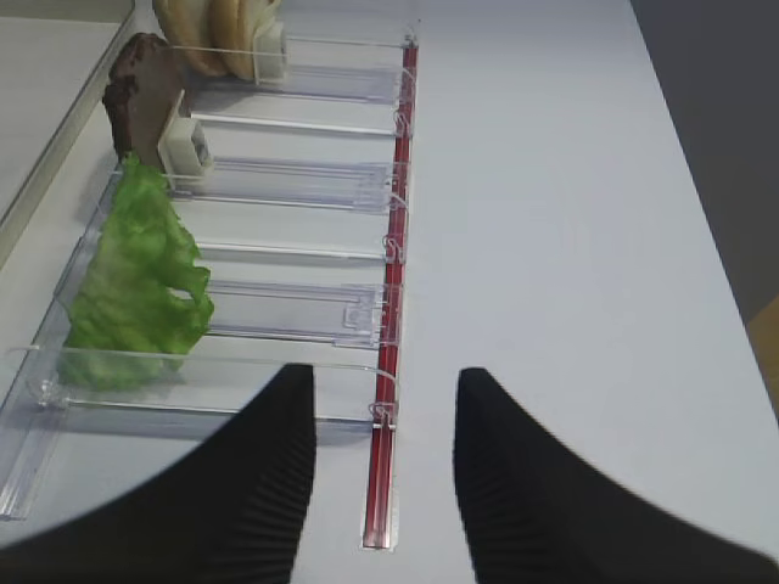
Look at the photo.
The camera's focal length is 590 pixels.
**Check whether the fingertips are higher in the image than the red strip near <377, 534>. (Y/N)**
Y

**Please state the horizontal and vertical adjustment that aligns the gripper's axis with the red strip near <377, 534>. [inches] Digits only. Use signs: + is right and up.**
(-0.2, -5.5)

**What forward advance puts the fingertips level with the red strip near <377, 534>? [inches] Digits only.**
4.0

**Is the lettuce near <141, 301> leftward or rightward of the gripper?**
left

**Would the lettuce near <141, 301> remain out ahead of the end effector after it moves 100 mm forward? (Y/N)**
Y

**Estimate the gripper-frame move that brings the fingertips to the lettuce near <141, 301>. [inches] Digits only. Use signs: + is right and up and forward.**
(-4.5, -1.8, 5.9)

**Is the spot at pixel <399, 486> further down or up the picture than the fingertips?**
down

